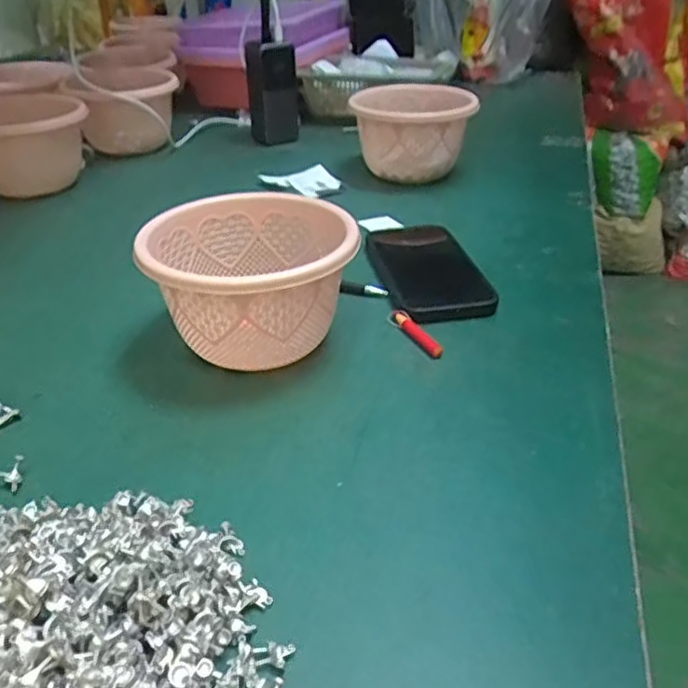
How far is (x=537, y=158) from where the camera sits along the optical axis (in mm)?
878

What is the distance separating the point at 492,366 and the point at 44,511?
11.45 inches

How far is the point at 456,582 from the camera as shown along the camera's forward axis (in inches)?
12.20

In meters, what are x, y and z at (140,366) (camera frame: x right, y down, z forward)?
(-0.142, 0.016, 0.452)

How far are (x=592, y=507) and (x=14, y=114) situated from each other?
0.686 meters

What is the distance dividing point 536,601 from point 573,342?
23.4cm

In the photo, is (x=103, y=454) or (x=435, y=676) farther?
(x=103, y=454)

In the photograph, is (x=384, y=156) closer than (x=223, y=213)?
No

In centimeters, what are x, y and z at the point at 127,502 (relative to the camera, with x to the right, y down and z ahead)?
(-11.3, 8.2, 33.6)

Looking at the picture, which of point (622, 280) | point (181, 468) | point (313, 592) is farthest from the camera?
point (622, 280)

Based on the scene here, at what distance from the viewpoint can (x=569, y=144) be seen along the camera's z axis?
83.4 centimetres

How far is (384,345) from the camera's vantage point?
47.5 centimetres

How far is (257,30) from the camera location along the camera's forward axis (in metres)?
0.800

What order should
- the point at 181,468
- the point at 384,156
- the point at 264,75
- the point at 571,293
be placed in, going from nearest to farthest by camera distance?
the point at 181,468, the point at 571,293, the point at 384,156, the point at 264,75

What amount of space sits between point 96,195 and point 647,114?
6.817 feet

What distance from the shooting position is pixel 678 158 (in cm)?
221.7

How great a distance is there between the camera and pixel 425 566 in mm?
315

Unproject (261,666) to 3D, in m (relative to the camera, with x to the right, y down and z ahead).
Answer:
(-0.034, 0.134, 0.270)

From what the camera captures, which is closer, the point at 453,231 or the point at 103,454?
the point at 103,454

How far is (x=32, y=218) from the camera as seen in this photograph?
688 mm

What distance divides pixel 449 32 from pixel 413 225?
533 millimetres

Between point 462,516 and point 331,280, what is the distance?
0.165 metres

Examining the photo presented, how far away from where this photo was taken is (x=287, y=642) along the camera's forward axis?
281 mm
